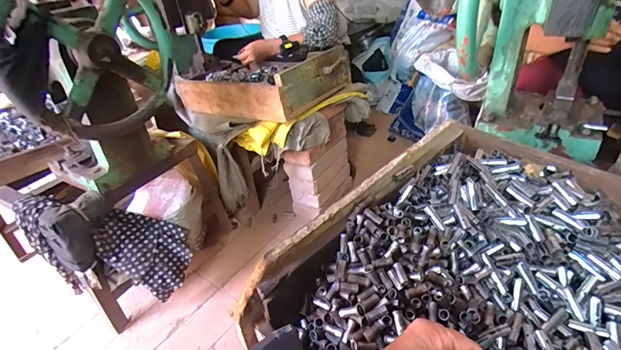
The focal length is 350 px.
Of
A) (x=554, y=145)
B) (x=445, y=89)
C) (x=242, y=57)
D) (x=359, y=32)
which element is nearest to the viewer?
(x=554, y=145)

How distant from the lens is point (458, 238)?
0.443 meters

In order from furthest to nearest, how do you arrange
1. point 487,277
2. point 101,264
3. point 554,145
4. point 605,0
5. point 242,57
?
point 242,57
point 101,264
point 554,145
point 605,0
point 487,277

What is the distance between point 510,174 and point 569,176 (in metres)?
0.102

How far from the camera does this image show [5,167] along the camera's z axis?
2.860 ft

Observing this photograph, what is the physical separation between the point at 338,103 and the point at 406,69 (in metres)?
0.827

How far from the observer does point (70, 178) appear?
83.4 cm

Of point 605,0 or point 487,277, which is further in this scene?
point 605,0

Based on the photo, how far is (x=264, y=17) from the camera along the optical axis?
147.6 centimetres

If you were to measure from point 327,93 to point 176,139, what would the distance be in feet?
1.523

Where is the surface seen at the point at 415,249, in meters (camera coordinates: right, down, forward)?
(0.128, 0.090, 0.421)

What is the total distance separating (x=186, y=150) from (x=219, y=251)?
1.171 ft

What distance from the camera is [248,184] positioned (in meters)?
1.244

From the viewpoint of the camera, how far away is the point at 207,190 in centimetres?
114.1

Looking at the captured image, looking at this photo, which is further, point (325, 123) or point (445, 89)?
point (445, 89)

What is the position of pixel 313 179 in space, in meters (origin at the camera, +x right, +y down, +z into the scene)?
(0.009, 0.014, 1.121)

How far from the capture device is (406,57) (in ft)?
5.677

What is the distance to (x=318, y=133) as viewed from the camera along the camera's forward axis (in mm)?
1048

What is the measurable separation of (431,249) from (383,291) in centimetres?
7.9

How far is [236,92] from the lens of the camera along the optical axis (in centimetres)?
99.9

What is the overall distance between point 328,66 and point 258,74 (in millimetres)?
202

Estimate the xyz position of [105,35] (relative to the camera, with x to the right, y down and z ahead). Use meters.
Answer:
(-0.387, -0.264, 0.656)
